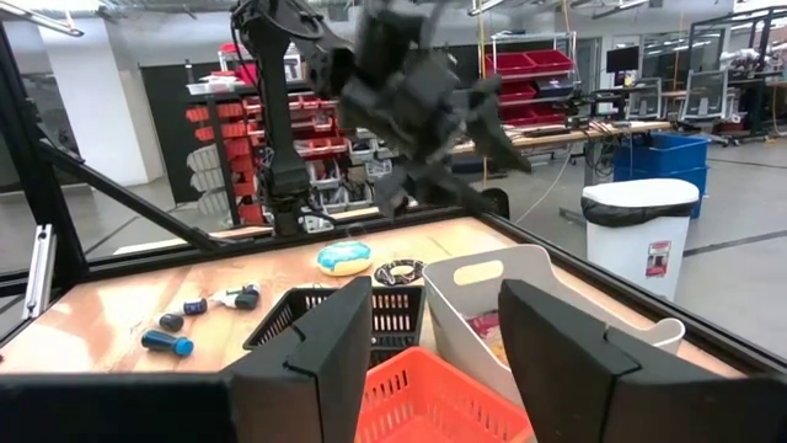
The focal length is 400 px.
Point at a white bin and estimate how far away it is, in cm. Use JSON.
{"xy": [637, 211], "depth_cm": 155.0}
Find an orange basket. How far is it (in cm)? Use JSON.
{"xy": [427, 405], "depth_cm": 29.5}
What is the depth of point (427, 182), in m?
0.377
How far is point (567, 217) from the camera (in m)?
2.949
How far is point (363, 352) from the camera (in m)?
0.090
